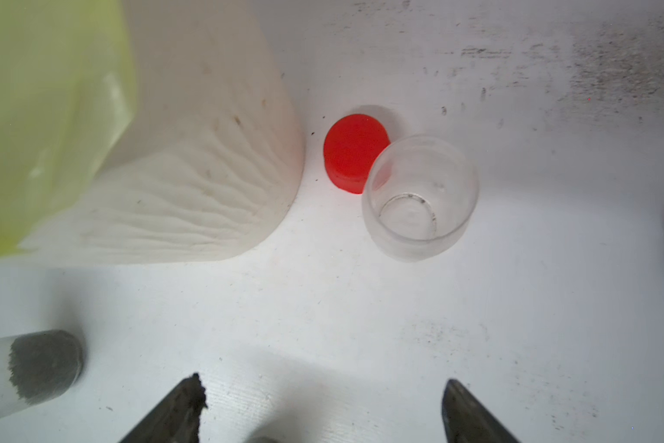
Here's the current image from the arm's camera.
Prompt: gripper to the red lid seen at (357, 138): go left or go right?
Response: right

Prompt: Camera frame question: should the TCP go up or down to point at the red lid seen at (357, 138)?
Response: up

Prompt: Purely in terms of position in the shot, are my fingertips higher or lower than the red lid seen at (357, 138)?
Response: lower

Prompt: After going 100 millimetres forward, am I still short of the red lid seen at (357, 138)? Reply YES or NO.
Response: YES

